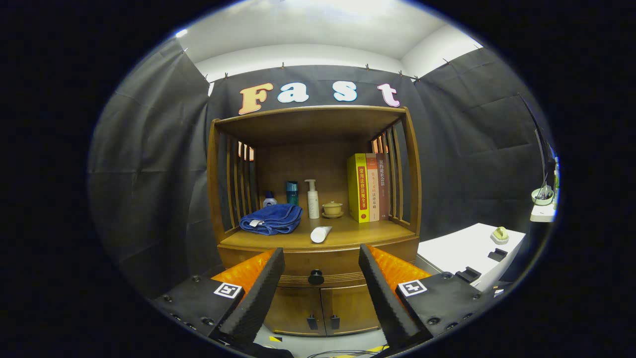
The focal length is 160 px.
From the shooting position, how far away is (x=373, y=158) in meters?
0.666

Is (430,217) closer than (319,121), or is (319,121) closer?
(319,121)

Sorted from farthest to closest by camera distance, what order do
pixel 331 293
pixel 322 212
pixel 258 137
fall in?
pixel 322 212
pixel 258 137
pixel 331 293

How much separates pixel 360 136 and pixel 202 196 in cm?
105.5

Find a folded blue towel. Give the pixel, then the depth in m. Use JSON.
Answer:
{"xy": [271, 219], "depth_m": 0.579}

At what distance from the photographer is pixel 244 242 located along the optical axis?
1.448ft

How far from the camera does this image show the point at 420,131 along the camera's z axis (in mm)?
1093

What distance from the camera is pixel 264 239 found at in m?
0.489

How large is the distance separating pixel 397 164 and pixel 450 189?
37.44 inches

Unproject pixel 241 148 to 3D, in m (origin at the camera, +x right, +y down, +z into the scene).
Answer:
(-0.356, -0.182, 0.627)

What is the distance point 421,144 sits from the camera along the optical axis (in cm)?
109.2

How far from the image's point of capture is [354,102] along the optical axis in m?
1.061

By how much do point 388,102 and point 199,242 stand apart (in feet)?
6.016

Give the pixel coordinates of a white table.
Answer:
(469, 251)

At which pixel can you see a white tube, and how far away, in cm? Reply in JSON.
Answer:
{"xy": [320, 233], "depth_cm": 48.3}

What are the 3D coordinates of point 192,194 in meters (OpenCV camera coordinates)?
(-0.849, 0.068, 0.805)

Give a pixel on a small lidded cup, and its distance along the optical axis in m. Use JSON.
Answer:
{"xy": [332, 209], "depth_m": 0.774}

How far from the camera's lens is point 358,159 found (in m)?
0.663

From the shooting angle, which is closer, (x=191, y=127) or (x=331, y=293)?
(x=331, y=293)

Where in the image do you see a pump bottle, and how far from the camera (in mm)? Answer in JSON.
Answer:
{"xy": [312, 200], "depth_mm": 801}

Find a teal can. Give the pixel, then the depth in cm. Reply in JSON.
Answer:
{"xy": [292, 192], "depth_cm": 80.0}

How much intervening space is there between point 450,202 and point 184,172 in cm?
203.8

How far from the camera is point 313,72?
1015 mm
